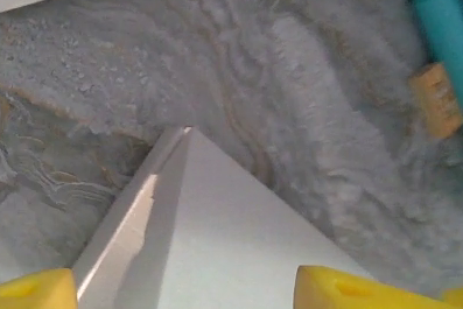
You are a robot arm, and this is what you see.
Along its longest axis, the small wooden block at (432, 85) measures 0.064 metres.
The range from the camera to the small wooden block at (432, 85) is 0.386 metres.
